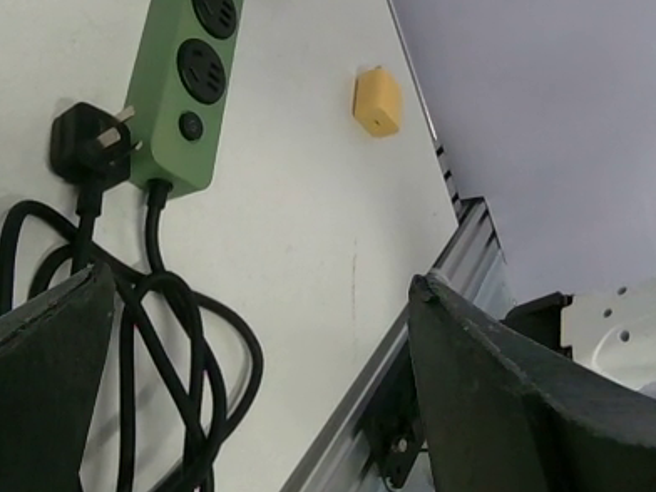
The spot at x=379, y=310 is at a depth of 22 in.
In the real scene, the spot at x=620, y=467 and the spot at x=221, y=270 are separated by 13 in, point to point.
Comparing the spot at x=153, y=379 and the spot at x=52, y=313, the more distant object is the spot at x=153, y=379.
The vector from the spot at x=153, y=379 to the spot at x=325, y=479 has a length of 7 in.
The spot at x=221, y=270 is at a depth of 15 in.
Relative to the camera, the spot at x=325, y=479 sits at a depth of 17 in.
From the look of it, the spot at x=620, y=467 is 2 in from the camera.
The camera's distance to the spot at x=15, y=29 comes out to 11 in.
